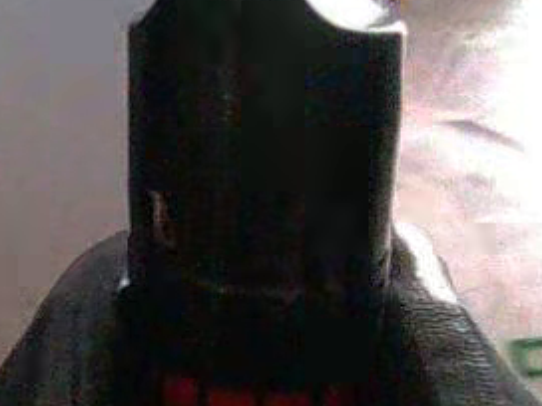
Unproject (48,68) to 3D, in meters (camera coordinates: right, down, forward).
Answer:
(-0.121, -0.073, 0.430)

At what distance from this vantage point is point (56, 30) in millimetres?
417

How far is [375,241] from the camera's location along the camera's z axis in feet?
0.227

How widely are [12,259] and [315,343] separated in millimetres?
481

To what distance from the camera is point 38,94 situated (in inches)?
17.35

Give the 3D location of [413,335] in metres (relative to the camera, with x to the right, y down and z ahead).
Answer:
(0.012, 0.011, 0.070)

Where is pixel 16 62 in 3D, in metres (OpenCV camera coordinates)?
(-0.139, -0.077, 0.432)

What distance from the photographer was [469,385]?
0.065m

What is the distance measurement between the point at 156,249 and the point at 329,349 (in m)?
0.017

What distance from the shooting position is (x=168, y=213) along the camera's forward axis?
0.222ft

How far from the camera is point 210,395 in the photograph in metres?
0.070

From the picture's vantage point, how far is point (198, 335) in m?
0.068

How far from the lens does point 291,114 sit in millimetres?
63

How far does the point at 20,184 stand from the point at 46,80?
7.6cm

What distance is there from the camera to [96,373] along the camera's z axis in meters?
0.066
